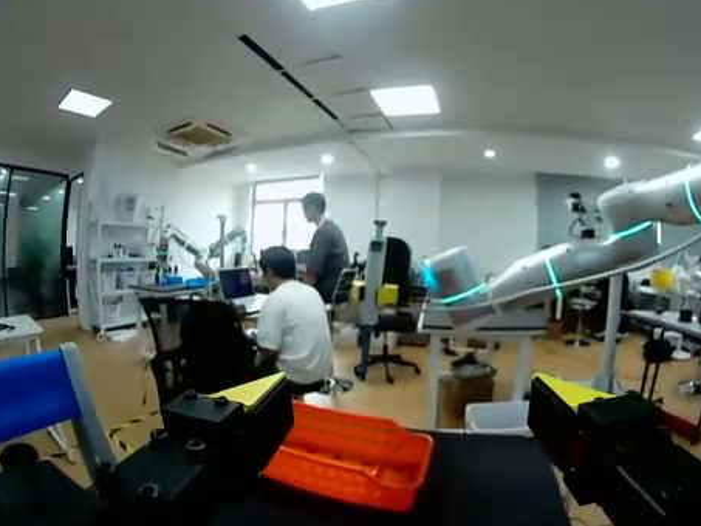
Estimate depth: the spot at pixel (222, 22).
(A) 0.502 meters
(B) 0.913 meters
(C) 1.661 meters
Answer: C
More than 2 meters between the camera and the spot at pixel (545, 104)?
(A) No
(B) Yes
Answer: B
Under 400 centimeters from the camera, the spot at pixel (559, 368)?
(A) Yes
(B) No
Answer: A
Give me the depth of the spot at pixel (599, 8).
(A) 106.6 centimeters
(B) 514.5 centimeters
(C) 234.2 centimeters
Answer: A
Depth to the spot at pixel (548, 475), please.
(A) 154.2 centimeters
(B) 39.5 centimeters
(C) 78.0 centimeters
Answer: B
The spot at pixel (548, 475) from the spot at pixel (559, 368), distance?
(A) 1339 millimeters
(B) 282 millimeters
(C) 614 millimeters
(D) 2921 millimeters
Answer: D
